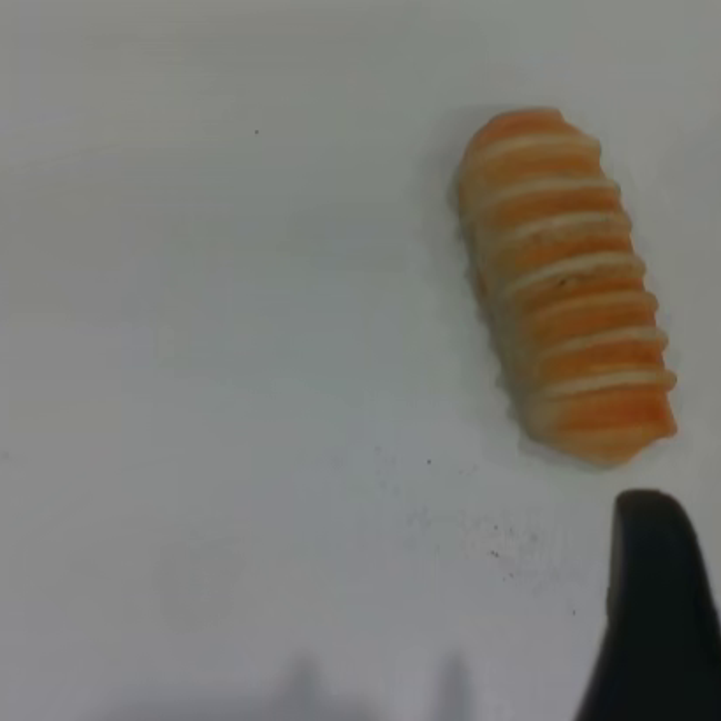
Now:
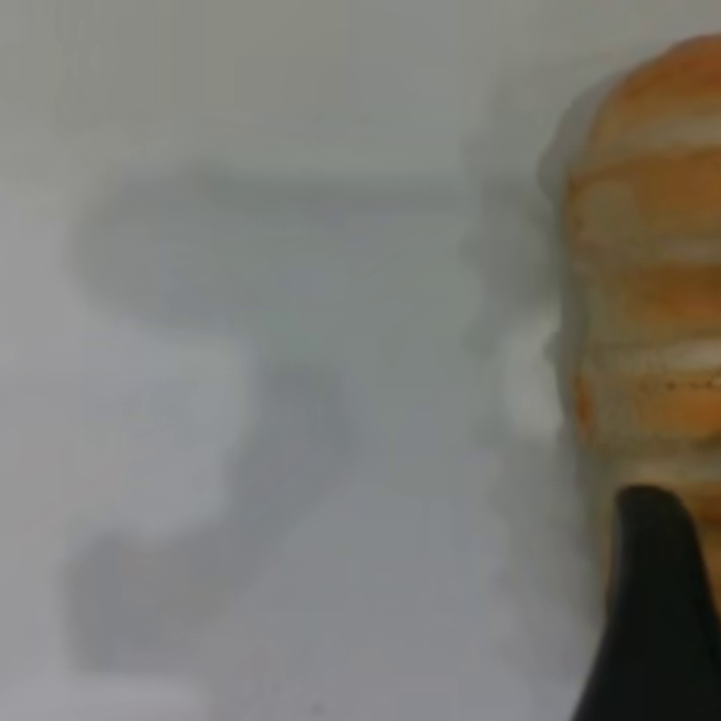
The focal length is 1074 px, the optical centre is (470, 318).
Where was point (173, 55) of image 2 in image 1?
[304, 201]
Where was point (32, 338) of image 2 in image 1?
[261, 310]
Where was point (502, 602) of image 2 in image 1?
[469, 395]
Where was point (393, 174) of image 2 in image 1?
[399, 236]
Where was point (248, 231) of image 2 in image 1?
[343, 263]
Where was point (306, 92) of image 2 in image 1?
[359, 209]
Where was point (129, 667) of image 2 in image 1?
[316, 431]
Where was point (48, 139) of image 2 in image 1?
[258, 237]
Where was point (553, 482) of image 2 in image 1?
[484, 348]
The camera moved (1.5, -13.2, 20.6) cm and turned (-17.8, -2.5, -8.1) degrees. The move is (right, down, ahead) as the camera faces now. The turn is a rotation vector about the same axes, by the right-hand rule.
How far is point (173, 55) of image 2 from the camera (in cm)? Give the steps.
Match in image 1: (304, 201)
Lens distortion: small
Corrected for the turn = (304, 201) rotated by (17.8, 2.5, 8.1) degrees = (384, -180)
Parallax in y = -180 - 55 = -235 px
Pixels from centre = -180 - 318 = -498 px
Depth = (focal length * move down - pixels from centre * move ahead) / parallax = (1074 * (-13.2) - (-498) * 20.6) / (-235) = (-14176.8 - (-10258.8)) / (-235) = -3918 / (-235) = 16.7 cm
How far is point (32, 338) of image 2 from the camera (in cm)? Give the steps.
Match in image 1: (261, 310)
Lens distortion: small
Corrected for the turn = (261, 310) rotated by (17.8, 2.5, 8.1) degrees = (327, -62)
Parallax in y = -62 - 338 = -400 px
Pixels from centre = -62 - 318 = -380 px
Depth = (focal length * move down - pixels from centre * move ahead) / parallax = (1074 * (-13.2) - (-380) * 20.6) / (-400) = (-14176.8 - (-7828)) / (-400) = -6348.8 / (-400) = 15.9 cm
